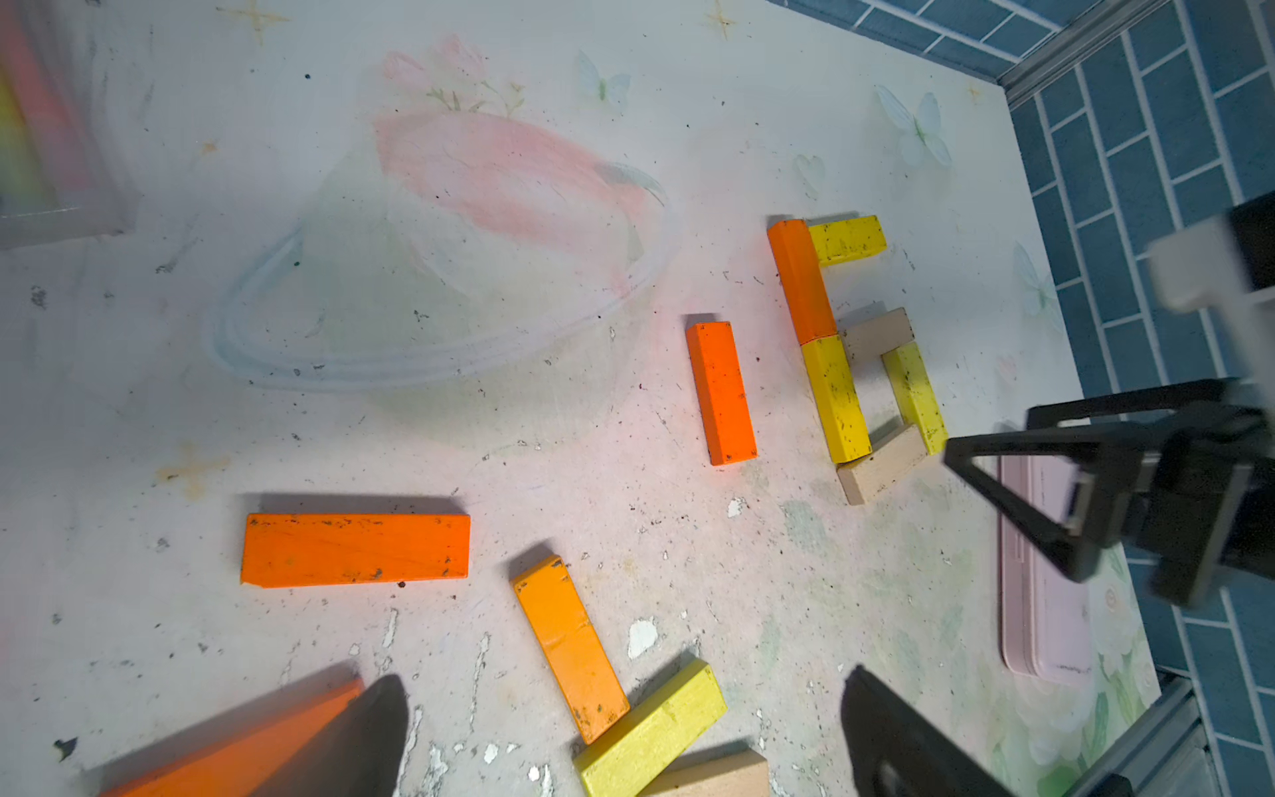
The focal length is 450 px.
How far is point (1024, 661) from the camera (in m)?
0.381
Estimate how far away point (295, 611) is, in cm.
19.8
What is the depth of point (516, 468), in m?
0.245
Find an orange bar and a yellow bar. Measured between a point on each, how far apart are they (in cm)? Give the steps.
Orange bar: at (299, 549), depth ≈ 19.2 cm
Yellow bar: at (905, 366), depth ≈ 37.5 cm
Gap in the image plane ≈ 38.7 cm
Depth gap = 37.5 - 19.2 = 18.3 cm
Distance = √(gap in the image plane² + depth gap²) = √(38.7² + 18.3²) = 42.8 cm
